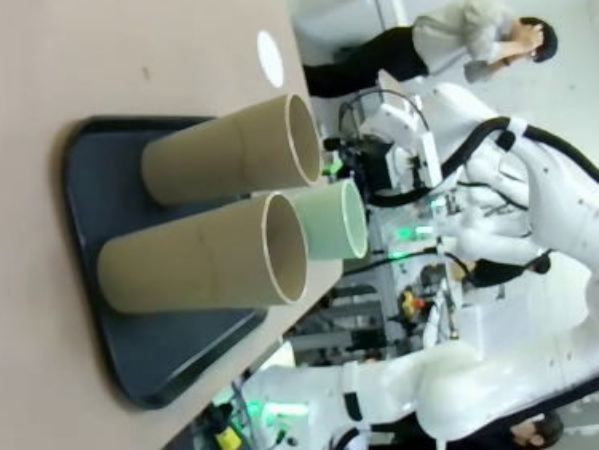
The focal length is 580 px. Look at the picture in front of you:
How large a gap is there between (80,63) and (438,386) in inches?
27.94

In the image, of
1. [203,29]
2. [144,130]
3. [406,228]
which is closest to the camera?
[144,130]

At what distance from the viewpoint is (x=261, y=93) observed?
2.912 ft

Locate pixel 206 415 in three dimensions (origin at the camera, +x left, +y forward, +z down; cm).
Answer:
(13.4, 81.4, 27.9)

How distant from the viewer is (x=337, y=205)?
23.45 inches

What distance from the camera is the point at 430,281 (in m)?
2.571

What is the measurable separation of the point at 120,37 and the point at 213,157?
0.172 meters

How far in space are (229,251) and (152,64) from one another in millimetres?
297

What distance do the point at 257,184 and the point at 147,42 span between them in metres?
0.223

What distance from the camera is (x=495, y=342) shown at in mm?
2401

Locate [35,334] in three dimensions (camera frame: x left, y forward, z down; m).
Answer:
(0.190, 0.384, 0.077)

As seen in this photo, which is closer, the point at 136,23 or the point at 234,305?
the point at 234,305

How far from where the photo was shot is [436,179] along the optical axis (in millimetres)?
813

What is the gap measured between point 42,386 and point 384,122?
0.611 metres

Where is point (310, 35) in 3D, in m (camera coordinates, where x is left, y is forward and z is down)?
(-0.094, 4.070, -1.371)

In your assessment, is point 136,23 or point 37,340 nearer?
point 37,340

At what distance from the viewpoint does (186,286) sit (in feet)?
1.395

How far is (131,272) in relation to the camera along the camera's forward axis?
443 mm

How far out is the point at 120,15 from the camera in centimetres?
55.6

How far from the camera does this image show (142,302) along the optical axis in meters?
0.450

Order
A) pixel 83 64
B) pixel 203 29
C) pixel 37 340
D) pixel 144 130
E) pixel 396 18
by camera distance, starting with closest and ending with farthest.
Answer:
pixel 37 340 → pixel 83 64 → pixel 144 130 → pixel 203 29 → pixel 396 18

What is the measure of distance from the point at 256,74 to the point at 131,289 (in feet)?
1.729

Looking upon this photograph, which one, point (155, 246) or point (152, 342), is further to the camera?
point (152, 342)
